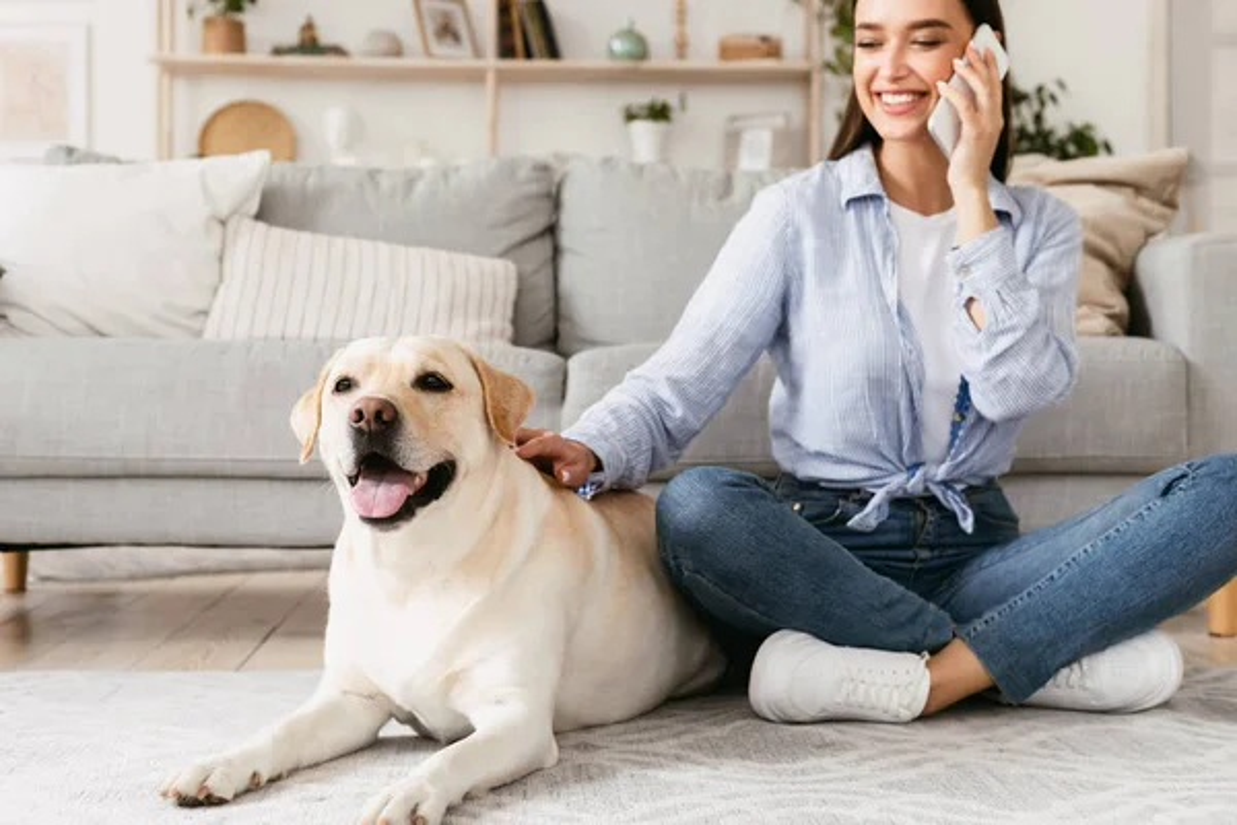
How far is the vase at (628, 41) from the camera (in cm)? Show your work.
Endpoints: (606, 46), (649, 46)
Actual span ≈ 14.6 cm
Span in the image = 649 − 606 = 43 px
Focal length ≈ 1430 px
Depth = focal length × actual span / span in the image = 1430 × 14.6 / 43 = 485.5 cm
